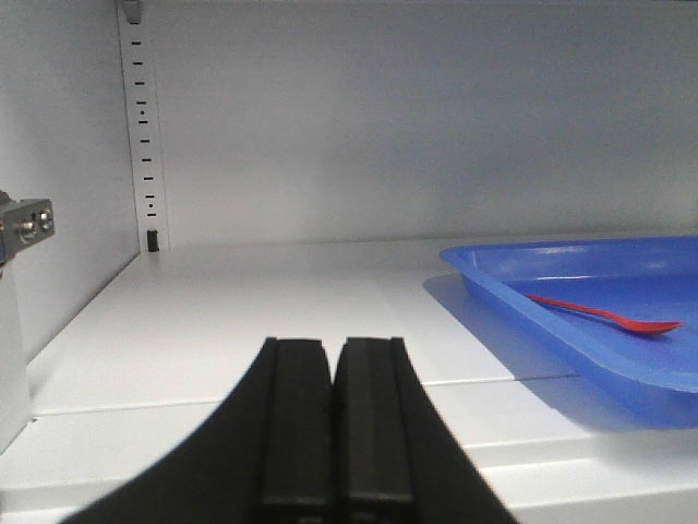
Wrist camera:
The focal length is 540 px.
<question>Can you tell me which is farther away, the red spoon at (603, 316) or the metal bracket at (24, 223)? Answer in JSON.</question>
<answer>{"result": "red spoon"}</answer>
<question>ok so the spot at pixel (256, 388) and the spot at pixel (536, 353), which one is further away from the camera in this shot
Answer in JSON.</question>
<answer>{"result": "spot at pixel (536, 353)"}</answer>
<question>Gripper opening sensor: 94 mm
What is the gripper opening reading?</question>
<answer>94 mm</answer>
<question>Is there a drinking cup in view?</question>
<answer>No</answer>
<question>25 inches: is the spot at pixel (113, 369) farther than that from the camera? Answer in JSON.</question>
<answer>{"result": false}</answer>
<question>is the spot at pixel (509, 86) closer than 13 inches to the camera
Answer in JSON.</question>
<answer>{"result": false}</answer>
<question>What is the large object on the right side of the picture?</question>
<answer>A blue tray</answer>
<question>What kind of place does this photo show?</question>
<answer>It shows the inside of a white cabinet or shelving unit with a flat white shelf.</answer>
